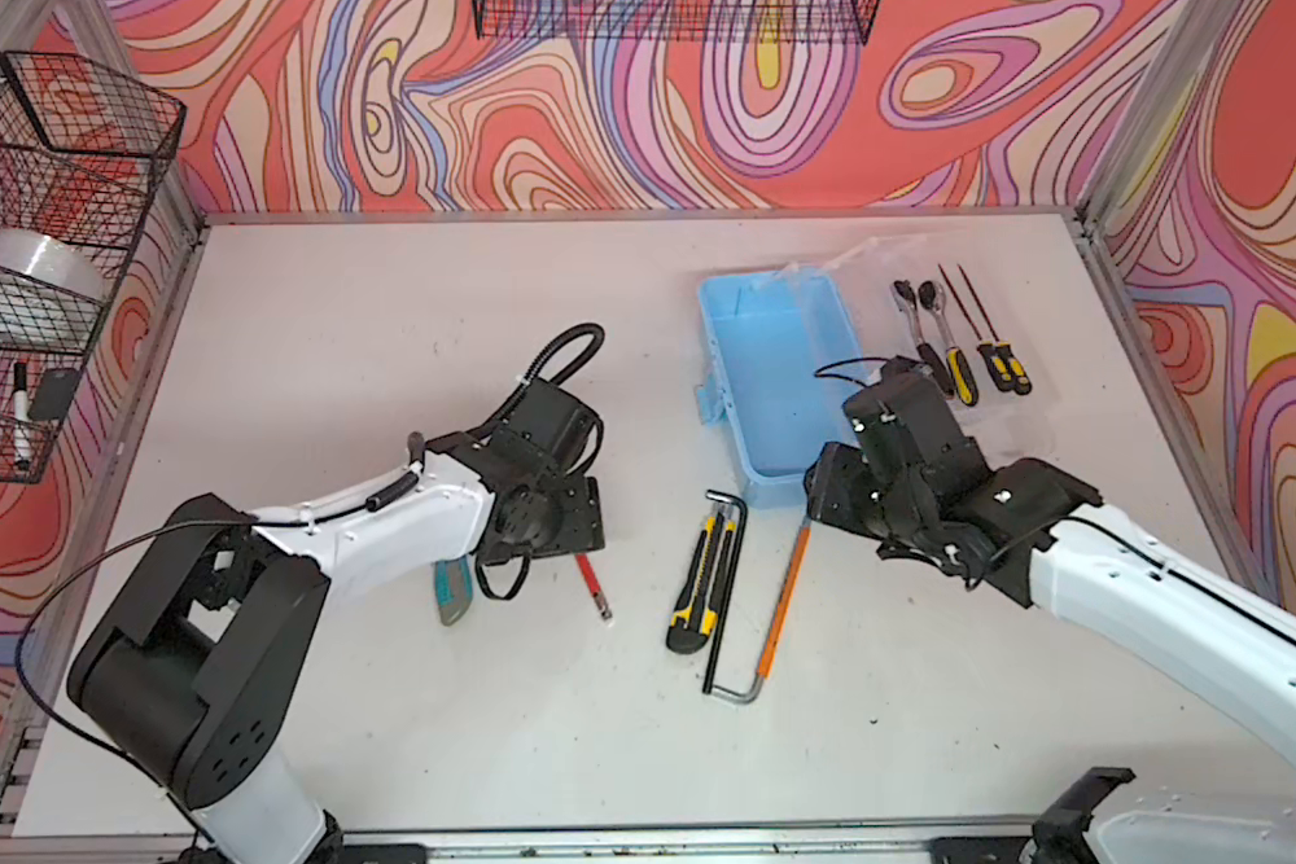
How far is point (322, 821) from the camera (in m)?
0.651
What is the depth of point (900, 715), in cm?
85.1
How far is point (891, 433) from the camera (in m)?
0.653
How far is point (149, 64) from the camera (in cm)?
108.0
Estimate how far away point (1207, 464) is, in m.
1.069
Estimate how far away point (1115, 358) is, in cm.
111.3
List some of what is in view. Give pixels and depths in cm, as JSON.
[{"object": "yellow black utility knife", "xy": [696, 613], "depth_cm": 88.8}, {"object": "small black screwdriver", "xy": [1007, 355], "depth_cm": 95.9}, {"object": "orange black screwdriver", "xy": [994, 364], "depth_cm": 94.7}, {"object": "black hex key", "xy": [739, 536], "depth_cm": 94.7}, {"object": "silver tape roll", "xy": [26, 259], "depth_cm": 74.7}]
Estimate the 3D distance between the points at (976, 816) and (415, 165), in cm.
92.6
